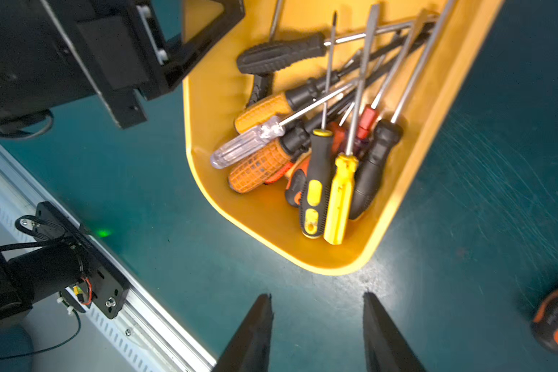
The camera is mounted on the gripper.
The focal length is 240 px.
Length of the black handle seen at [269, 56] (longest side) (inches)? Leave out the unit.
2.8
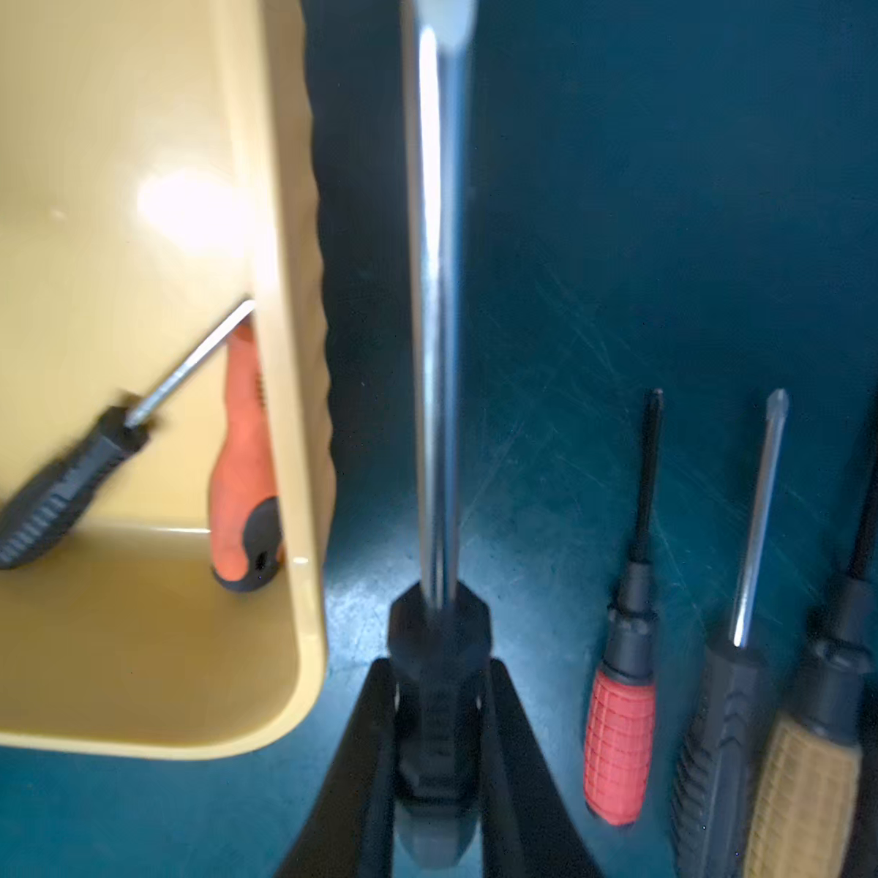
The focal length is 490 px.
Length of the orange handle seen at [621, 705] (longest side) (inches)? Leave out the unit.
1.7
